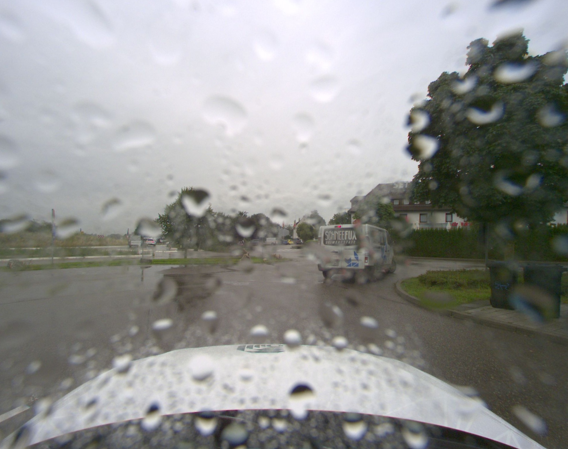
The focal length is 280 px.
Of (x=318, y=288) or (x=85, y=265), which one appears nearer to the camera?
(x=318, y=288)

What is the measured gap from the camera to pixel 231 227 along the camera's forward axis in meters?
46.2

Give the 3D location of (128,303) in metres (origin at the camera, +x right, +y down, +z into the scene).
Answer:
(-3.60, 1.80, 6.14)

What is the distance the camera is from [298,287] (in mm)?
8817

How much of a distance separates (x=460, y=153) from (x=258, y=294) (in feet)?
21.1

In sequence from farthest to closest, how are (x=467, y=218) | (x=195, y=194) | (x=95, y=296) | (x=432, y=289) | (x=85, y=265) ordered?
(x=195, y=194)
(x=85, y=265)
(x=467, y=218)
(x=432, y=289)
(x=95, y=296)

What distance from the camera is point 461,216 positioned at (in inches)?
401

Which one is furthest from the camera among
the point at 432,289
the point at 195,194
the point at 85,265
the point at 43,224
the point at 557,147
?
the point at 43,224

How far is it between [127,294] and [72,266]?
9240 millimetres

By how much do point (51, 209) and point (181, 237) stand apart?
8964 mm

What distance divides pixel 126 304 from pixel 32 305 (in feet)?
7.17

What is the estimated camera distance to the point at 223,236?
51.3 m

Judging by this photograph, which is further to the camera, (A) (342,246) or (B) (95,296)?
(A) (342,246)

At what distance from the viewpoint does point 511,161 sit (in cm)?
838

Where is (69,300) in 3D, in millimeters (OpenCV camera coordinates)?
(-5180, 1810, 6271)

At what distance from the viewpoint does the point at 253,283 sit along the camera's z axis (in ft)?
30.5

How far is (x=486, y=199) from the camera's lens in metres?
8.12

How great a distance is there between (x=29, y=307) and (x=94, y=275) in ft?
17.9

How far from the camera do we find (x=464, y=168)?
8461 mm

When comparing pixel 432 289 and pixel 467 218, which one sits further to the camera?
pixel 467 218

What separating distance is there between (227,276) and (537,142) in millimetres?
9894

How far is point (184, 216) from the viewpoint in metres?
20.5

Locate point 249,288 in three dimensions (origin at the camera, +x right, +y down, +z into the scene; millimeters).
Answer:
(-1079, 1887, 8324)
